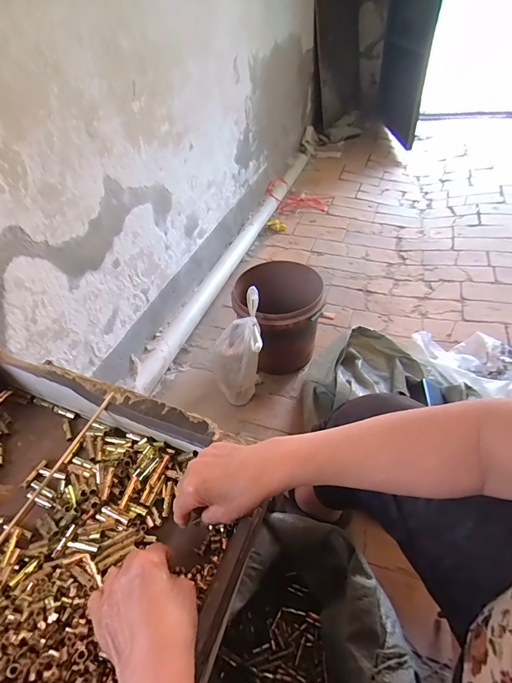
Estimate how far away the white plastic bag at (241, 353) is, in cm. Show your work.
Edge pixels: (252, 286), (233, 405)
True size ≈ 32.9 cm
Size in the image = √((252 - 233)² + (405 - 286)²) = 121 px
Focal length ≈ 360 px
Distance = focal length × true size / size in the image = 360 × 32.9 / 121 = 97.9 cm
